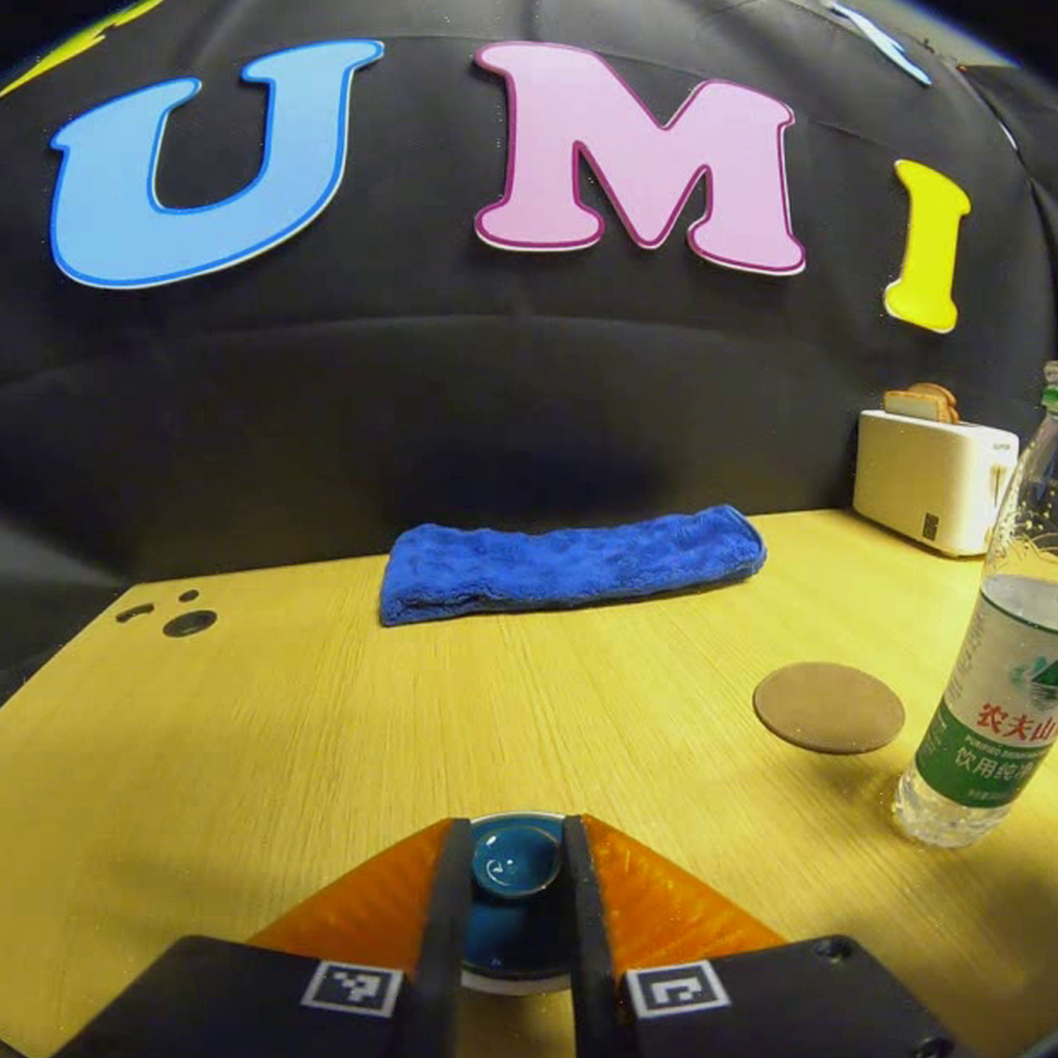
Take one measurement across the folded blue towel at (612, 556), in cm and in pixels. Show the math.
Physical span ≈ 33.3 cm
Endpoints: (383, 578), (762, 542)
Apparent span = √((762 - 383)² + (578 - 542)²) = 381 px
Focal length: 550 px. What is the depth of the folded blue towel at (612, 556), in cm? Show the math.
Depth = focal length × physical span / apparent span = 550 × 33.3 / 381 = 48.1 cm
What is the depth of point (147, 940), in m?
0.149
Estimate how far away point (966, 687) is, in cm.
15.2
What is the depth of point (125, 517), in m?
0.475
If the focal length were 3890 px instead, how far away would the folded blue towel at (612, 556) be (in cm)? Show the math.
Depth = focal length × physical span / apparent span = 3890 × 33.3 / 381 = 340.0 cm
